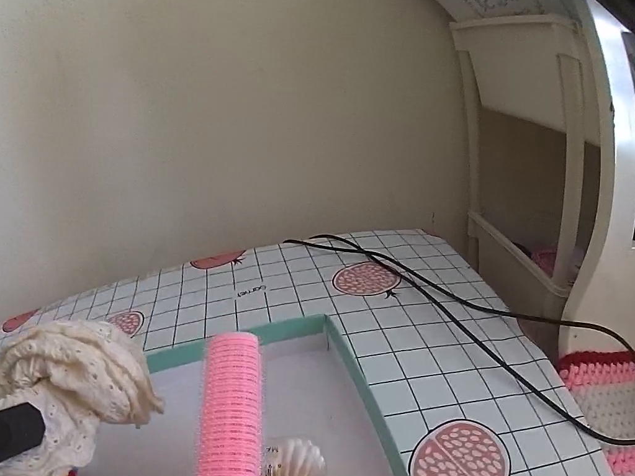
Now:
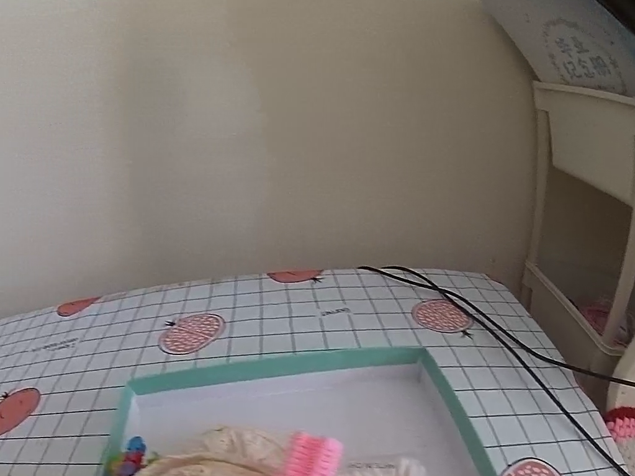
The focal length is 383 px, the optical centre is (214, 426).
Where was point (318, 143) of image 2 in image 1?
[226, 124]
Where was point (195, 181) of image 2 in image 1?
[112, 183]
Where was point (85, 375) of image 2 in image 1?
hidden
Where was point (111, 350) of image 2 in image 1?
hidden
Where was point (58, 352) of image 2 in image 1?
hidden
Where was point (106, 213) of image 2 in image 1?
[35, 227]
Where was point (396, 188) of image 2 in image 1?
[314, 156]
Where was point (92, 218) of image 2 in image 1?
[24, 234]
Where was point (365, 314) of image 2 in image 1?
[282, 289]
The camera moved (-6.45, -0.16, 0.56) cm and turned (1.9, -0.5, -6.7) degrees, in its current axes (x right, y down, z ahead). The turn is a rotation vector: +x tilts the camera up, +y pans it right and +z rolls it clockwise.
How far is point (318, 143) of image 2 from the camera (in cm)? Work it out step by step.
Same point in image 1: (226, 124)
Lens distortion: too large to triangulate
Depth ~ 34.2 cm
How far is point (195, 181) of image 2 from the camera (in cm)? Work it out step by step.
Same point in image 1: (112, 183)
Lens distortion: too large to triangulate
Depth ~ 39.7 cm
